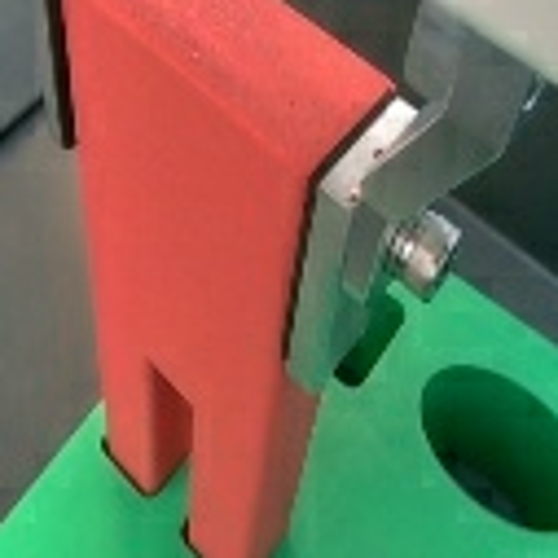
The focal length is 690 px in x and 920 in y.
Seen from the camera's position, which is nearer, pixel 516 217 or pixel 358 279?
pixel 358 279

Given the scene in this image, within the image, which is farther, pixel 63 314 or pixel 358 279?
pixel 63 314

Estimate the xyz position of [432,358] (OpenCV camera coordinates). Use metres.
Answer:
(0.053, 0.021, 0.250)

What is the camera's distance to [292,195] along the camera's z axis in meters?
0.112

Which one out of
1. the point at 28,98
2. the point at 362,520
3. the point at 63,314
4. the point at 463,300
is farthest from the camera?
the point at 28,98

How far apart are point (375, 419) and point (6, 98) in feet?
0.853

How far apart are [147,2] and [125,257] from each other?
0.048 meters

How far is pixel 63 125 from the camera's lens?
14.7 cm

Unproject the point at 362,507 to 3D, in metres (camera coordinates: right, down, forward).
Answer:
(0.026, 0.054, 0.219)

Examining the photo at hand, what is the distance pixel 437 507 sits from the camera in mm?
219

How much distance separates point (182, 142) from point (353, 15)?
251mm

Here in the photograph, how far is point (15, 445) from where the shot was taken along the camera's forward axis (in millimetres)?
288

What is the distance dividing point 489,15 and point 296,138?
3.8 cm

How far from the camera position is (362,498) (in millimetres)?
220

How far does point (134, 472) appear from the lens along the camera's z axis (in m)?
0.213

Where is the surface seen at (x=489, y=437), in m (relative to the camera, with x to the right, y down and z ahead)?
(0.078, 0.045, 0.271)

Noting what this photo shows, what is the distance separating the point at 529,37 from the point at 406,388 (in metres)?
0.172

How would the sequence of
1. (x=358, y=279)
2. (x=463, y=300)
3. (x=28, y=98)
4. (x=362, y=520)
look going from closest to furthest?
(x=358, y=279)
(x=362, y=520)
(x=463, y=300)
(x=28, y=98)

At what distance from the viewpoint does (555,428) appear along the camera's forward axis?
247mm

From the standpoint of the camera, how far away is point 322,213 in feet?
0.370

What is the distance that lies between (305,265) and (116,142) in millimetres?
46

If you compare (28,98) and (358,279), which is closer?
(358,279)

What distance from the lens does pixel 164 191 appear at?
13.5 cm
